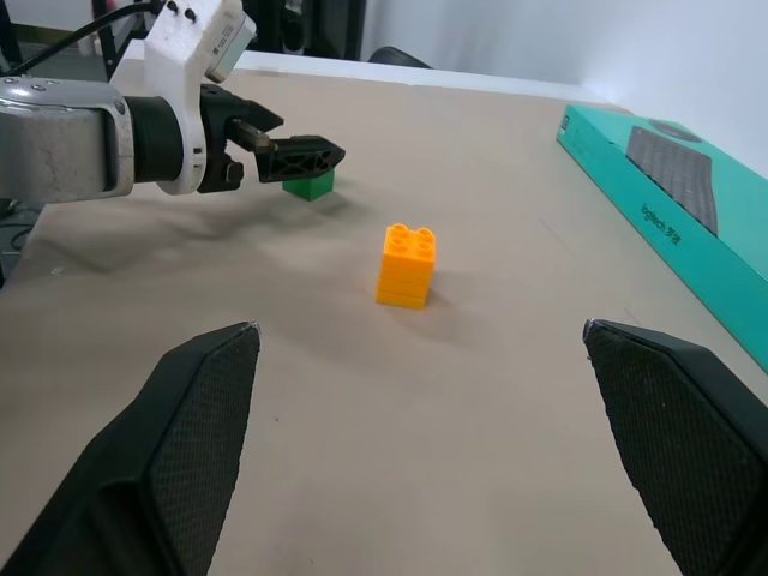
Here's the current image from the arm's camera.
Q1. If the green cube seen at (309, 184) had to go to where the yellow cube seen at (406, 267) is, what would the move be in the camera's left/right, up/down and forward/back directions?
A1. 7.0cm right / 6.8cm down / 9.0cm back

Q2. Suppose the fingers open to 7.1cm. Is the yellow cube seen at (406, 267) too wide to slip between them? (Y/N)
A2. N

